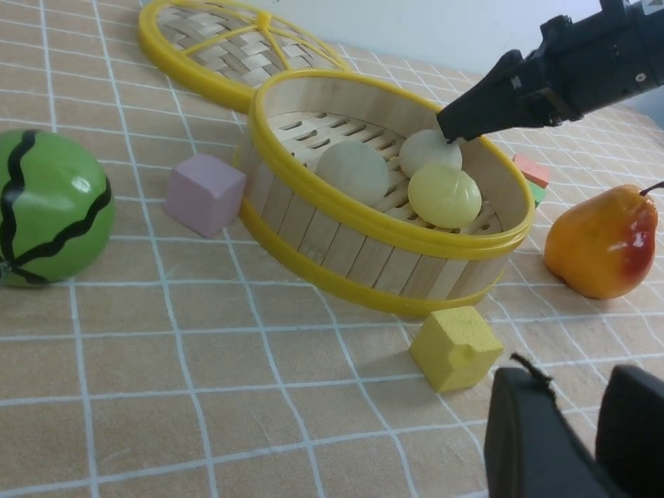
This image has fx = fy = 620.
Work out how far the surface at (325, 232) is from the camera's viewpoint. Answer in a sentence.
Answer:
It's about 38.3 centimetres away.
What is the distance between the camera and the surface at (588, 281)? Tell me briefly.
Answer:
Approximately 48.9 centimetres.
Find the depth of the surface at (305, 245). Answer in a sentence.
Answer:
It's about 39.4 centimetres away.
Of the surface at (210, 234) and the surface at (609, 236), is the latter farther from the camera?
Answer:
yes
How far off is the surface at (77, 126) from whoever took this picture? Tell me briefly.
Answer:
44.5 centimetres from the camera.
